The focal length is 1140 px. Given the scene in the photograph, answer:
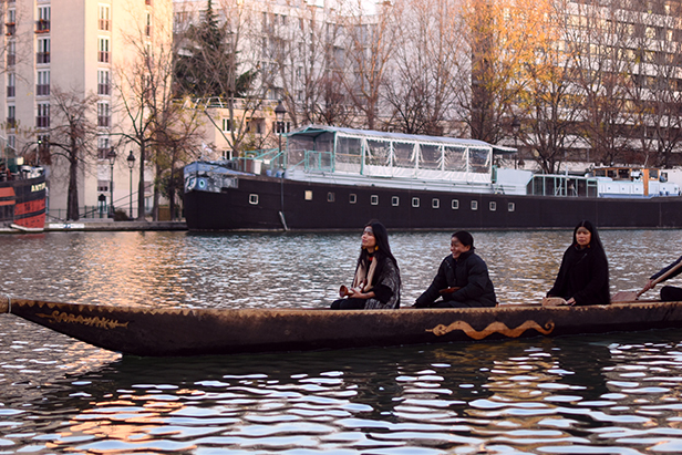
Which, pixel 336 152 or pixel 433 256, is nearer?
pixel 433 256

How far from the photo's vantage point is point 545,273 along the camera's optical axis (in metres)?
24.4

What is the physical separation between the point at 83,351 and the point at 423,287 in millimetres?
8898

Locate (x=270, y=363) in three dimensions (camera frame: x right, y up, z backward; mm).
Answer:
(-731, -1418, -11870)

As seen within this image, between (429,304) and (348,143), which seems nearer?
(429,304)

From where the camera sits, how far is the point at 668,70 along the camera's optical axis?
69.3m

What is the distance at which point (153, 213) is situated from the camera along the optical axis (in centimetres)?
7000

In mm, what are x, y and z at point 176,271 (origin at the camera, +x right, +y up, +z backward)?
(-3619, -976, -25201)

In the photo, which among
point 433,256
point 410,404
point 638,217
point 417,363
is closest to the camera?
point 410,404

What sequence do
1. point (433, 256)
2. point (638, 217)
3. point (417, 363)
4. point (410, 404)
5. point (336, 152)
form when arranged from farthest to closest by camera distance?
point (638, 217), point (336, 152), point (433, 256), point (417, 363), point (410, 404)

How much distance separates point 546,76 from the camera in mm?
62859

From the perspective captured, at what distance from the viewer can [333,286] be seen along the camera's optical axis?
21.3m

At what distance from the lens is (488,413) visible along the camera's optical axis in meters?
9.31

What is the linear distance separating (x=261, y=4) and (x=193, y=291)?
47.2m

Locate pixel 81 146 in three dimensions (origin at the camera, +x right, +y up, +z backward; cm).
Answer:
(-1425, 444, -6309)

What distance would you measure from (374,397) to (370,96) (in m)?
49.8

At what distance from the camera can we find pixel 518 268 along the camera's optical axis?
1040 inches

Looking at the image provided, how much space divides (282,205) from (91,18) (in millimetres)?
27607

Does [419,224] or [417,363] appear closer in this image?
[417,363]

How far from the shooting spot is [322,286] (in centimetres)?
2124

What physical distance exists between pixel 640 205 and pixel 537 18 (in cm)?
1210

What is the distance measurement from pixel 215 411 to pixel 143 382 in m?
1.62

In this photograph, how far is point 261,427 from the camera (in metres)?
8.79
